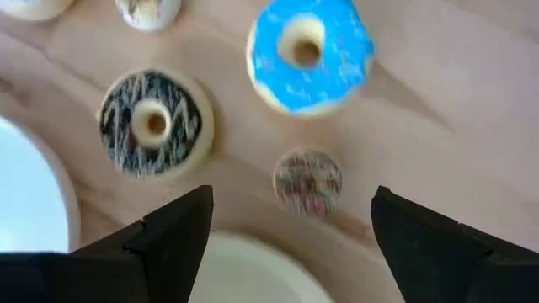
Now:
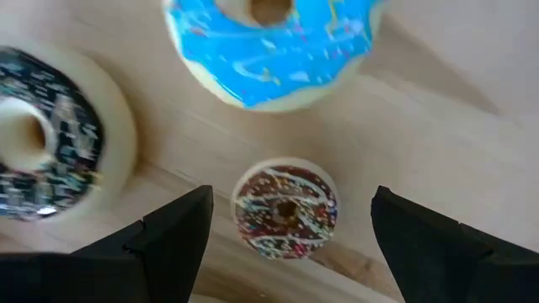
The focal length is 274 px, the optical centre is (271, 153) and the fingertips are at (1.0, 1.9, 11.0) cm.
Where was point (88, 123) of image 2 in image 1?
[194, 117]
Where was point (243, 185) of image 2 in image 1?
[282, 162]
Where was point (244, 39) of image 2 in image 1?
[292, 73]
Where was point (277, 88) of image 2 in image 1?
[309, 100]
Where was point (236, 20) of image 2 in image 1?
[287, 62]
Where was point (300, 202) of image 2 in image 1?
[318, 175]
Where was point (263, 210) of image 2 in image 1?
[294, 180]
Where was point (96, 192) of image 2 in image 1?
[190, 161]
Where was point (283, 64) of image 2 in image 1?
[314, 87]
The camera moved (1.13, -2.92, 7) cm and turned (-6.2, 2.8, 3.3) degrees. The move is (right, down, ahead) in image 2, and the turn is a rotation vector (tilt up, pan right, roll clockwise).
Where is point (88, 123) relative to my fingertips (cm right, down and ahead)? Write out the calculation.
In image 1: (194, 117)
Lens distortion: small
Without the rotation = (194, 117) rotated by (6.2, -2.8, -3.3) degrees = (175, 91)
Disparity in x = 175 - 88 = 87 px
Pixels from centre = 175 - 271 = -96 px
Depth = (focal length × move right - pixels from centre × move ahead) / disparity = (274 × 1.13 - (-96) × 7) / 87 = (309.62 - (-672)) / 87 = 981.62 / 87 = 11.3 cm
Right of the camera = (x - centre x) × depth / focal length = (88 - 271) × 11.3 / 274 = -7.5 cm
Down from the camera = (y - centre y) × depth / focal length = (123 - 153) × 11.3 / 274 = -1.2 cm
From the fingertips = (right, down, depth) - fingertips = (-7.5, -1.2, 11.3) - (1.0, 1.9, 11.0) = (-8.5, -3.1, 0.3) cm
Would the fingertips close on that exact spot? no
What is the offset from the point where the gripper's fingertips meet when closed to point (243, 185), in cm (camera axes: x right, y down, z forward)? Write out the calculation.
In image 1: (282, 162)
Lens distortion: small
Without the rotation = (282, 162) rotated by (6.2, -2.8, -3.3) degrees = (268, 132)
Disparity in y = 132 - 185 = -53 px
Pixels from centre = 132 - 153 = -21 px
Depth = (focal length × move down - pixels from centre × move ahead) / disparity = (274 × (-2.92) - (-21) × 7) / (-53) = (-800.08 - (-147)) / (-53) = -653.08 / (-53) = 12.3 cm
Right of the camera = (x - centre x) × depth / focal length = (243 - 271) × 12.3 / 274 = -1.3 cm
Down from the camera = (y - centre y) × depth / focal length = (185 - 153) × 12.3 / 274 = 1.4 cm
From the fingertips = (right, down, depth) - fingertips = (-1.3, 1.4, 12.3) - (1.0, 1.9, 11.0) = (-2.3, -0.5, 1.3) cm
Would the fingertips close on that exact spot? maybe
